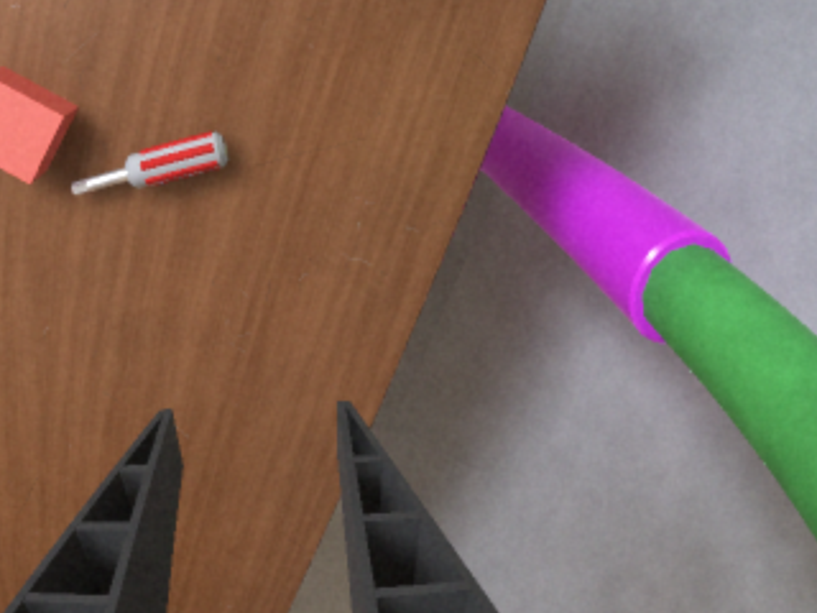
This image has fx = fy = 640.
Left or right: which way must the jaws travel to line up with the block at (14, 123)? Reply in plain English.
left
For alignment with the screwdriver, would you move the gripper left or right? Reply in plain English.
left
Distance from the jaw tips to point (813, 509) along the approach axis? Reply in plain English.
Point (813, 509) is 3.8 centimeters ahead.
Where does point (813, 509) sit laterally compared with the fingertips? Reply in plain English.
Estimate: 23.9 centimeters right.
Check whether point (256, 141) sits less than 17 centimeters away from the jaw tips. Yes or no?
no
